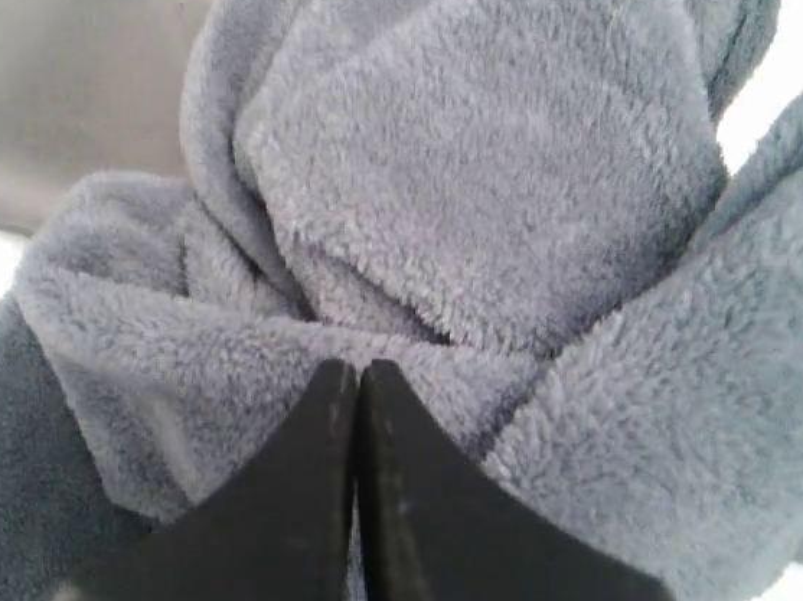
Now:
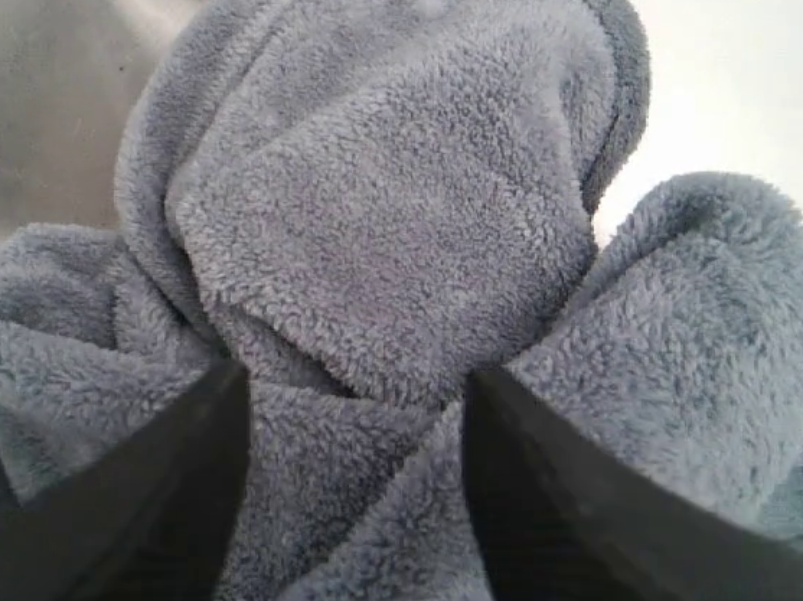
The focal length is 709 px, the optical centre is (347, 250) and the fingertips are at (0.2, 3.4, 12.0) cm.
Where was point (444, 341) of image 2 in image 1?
[551, 280]
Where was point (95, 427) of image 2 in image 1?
[172, 380]
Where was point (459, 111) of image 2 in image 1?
[564, 10]
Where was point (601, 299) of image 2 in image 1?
[749, 220]
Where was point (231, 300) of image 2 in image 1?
[310, 239]
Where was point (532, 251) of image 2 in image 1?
[653, 175]
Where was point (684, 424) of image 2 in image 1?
out of view
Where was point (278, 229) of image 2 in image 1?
[360, 158]
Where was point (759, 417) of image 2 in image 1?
out of view
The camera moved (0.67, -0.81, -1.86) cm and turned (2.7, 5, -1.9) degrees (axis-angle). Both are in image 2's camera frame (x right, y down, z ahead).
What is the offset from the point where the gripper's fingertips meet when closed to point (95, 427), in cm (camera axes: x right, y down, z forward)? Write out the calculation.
Match in image 1: (172, 380)
Lens distortion: small
With the camera's turn undone = (172, 380) rotated by (-2.7, -5, 1.9) degrees = (98, 412)
Shift in y = 412 - 427 = -15 px
Pixels from centre = 412 - 250 = 162 px
Depth = (focal length * move down - pixels from centre * move ahead) / shift = (709 * (-0.81) - 162 * (-1.86)) / (-15) = (-574.29 - (-301.32)) / (-15) = -272.97 / (-15) = 18.2 cm
Right of the camera = (x - centre x) * depth / focal length = (95 - 347) * 18.2 / 709 = -6.5 cm
Down from the camera = (y - centre y) * depth / focal length = (427 - 250) * 18.2 / 709 = 4.5 cm
From the fingertips = (right, down, depth) - fingertips = (-6.5, 4.5, 18.2) - (0.2, 3.4, 12.0) = (-6.7, 1.1, 6.2) cm
Between the fingers? no
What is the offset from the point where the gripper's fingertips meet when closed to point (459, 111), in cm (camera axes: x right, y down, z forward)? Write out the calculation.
Match in image 1: (564, 10)
Lens distortion: small
With the camera's turn undone = (564, 10) rotated by (-2.7, -5, 1.9) degrees = (502, 58)
Shift in y = 58 - 111 = -53 px
Pixels from centre = 58 - 250 = -192 px
Depth = (focal length * move down - pixels from centre * move ahead) / shift = (709 * (-0.81) - (-192) * (-1.86)) / (-53) = (-574.29 - 357.12) / (-53) = -931.41 / (-53) = 17.6 cm
Right of the camera = (x - centre x) * depth / focal length = (459 - 347) * 17.6 / 709 = 2.8 cm
Down from the camera = (y - centre y) * depth / focal length = (111 - 250) * 17.6 / 709 = -3.5 cm
From the fingertips = (right, down, depth) - fingertips = (2.8, -3.5, 17.6) - (0.2, 3.4, 12.0) = (2.6, -6.9, 5.6) cm
Between the fingers? no
